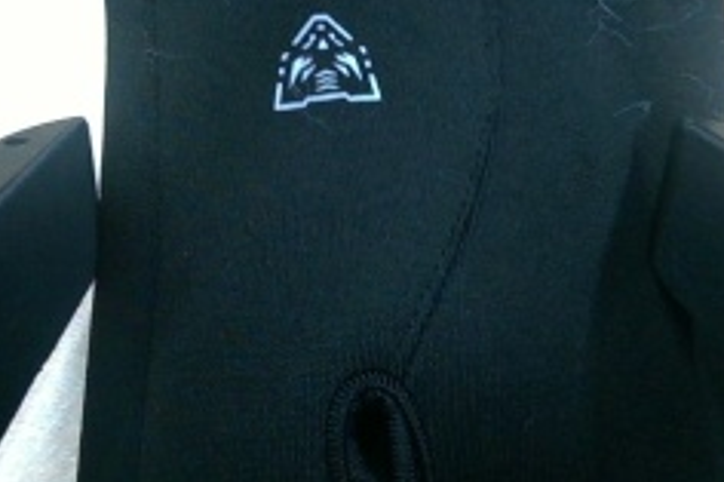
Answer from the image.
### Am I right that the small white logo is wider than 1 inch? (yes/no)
No.

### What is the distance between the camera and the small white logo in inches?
3.9 inches.

